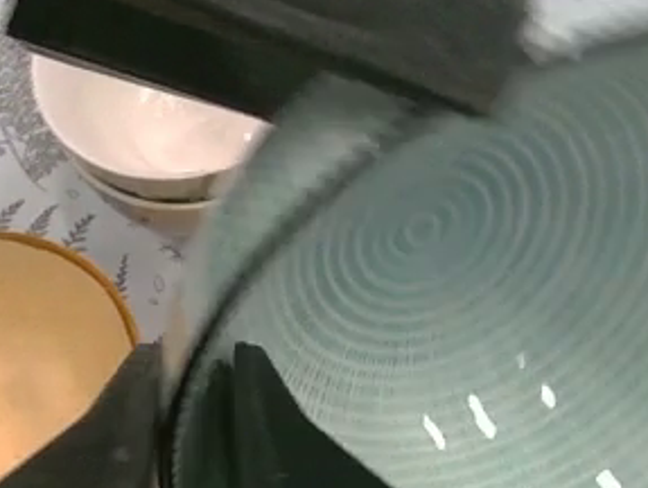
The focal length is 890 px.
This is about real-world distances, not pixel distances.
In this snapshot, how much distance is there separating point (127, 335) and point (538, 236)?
166mm

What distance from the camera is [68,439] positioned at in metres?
0.097

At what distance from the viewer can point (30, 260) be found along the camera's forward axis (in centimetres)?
30.1

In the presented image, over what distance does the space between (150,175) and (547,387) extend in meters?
0.183

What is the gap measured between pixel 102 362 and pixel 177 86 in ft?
0.588

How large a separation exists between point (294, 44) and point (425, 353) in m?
0.093

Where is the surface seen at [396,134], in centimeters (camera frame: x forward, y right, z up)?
(9.6, 0.7, 1.2)

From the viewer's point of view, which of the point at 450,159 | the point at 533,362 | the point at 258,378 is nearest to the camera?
the point at 258,378

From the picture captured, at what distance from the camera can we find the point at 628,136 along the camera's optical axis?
146 mm

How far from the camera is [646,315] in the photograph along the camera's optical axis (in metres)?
0.167

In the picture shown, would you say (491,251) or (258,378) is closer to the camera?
(258,378)

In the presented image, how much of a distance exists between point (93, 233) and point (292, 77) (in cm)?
26.3

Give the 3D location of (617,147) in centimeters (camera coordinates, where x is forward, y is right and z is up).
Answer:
(14.8, 4.6, 1.5)

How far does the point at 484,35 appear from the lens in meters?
0.086

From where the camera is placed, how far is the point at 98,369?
31.9 centimetres

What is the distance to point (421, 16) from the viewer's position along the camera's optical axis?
0.085 m

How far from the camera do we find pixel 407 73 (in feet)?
0.278

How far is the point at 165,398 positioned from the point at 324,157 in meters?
0.042

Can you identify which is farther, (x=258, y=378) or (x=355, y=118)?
(x=258, y=378)

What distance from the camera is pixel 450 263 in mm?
158

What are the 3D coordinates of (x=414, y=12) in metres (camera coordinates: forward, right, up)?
(0.084, 0.008, 0.022)

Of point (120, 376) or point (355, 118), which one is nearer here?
point (355, 118)

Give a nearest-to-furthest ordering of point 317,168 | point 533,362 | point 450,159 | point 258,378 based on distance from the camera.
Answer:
point 317,168 < point 258,378 < point 450,159 < point 533,362
